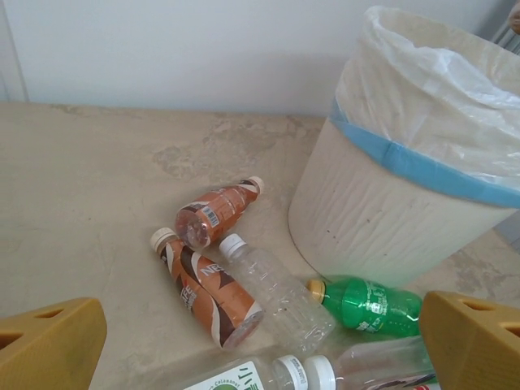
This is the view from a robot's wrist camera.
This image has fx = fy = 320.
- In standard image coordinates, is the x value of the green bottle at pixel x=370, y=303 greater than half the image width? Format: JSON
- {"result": "yes"}
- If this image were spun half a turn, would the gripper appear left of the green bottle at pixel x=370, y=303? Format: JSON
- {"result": "no"}
